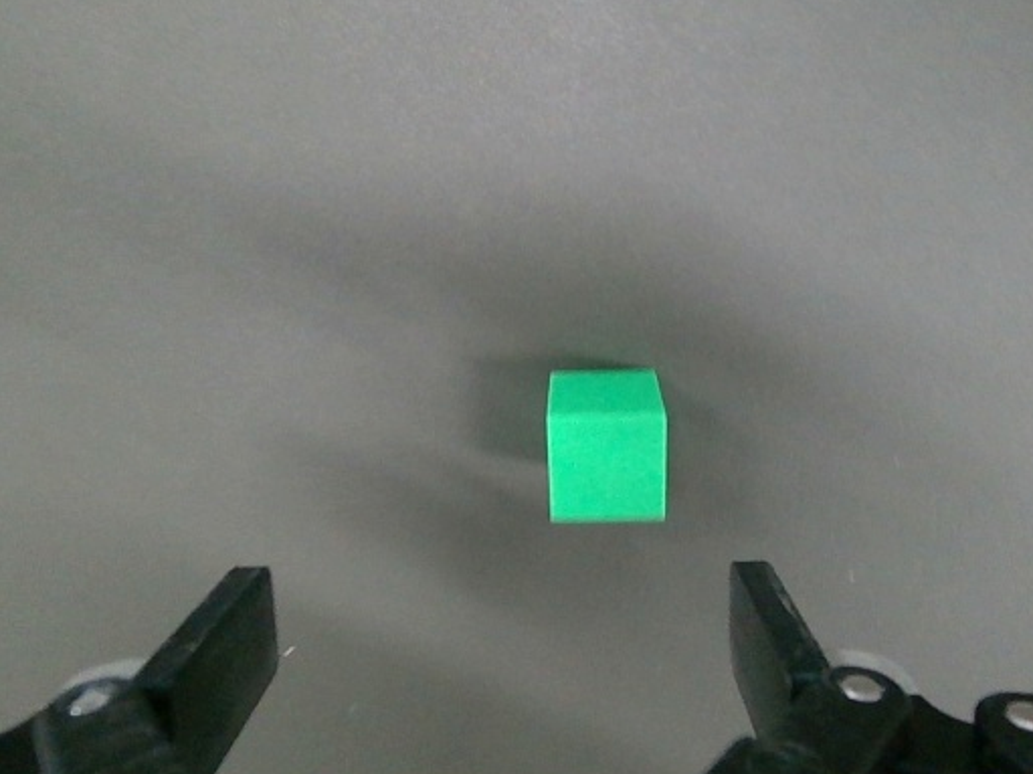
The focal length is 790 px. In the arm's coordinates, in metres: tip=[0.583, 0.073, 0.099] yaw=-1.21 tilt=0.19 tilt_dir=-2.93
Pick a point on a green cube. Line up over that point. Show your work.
Green cube: pixel (609, 437)
Spot straight below the gripper: (531, 422)
Offset right in the image ≈ 0.025 m
Offset up in the image ≈ 0.009 m
Image right, in the arm's axes = (cos(yaw), sin(yaw)) = (cos(-1.21), sin(-1.21)) = (0.353, -0.936)
Image up, in the arm's axes = (-sin(yaw), cos(yaw)) = (0.936, 0.353)
Move = offset right * image right + offset up * image up = 0.025 * (0.353, -0.936) + 0.009 * (0.936, 0.353) = (0.017, -0.020) m
New position = tip + move = (0.583, 0.073) + (0.017, -0.020) = (0.600, 0.053) m
Distance to move = sqrt(0.017^2 + (-0.020)^2) = 0.026 m
Lined up to begin with (within 0.02 m)? 0.026 >= 0.02, so no
